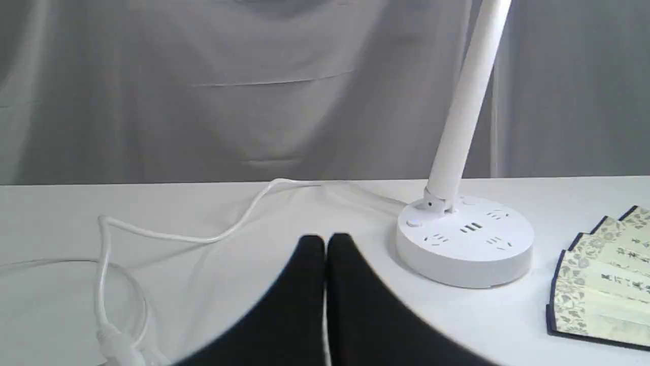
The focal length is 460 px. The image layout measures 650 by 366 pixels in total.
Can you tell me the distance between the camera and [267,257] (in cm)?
52.0

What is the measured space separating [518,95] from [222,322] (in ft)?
3.96

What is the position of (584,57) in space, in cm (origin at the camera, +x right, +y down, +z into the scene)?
(75.7, -28.2, 131.7)

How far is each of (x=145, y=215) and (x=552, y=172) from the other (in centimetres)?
122.8

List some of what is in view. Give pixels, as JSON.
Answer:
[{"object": "white cord", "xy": [177, 236]}]

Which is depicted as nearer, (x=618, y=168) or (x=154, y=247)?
(x=154, y=247)

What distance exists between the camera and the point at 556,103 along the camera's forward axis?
1.36m

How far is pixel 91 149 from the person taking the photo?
1599 millimetres

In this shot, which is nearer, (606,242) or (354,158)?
(606,242)

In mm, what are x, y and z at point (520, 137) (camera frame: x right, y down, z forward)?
(610, -57, 1398)

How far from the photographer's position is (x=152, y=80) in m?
1.50

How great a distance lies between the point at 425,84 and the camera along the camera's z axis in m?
1.41

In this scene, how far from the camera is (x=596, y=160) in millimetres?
1392

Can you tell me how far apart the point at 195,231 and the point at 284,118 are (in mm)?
939

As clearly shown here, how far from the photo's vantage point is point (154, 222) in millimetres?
606

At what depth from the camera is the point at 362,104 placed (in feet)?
4.77

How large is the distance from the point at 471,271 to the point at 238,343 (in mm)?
422

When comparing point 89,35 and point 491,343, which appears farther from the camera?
point 89,35
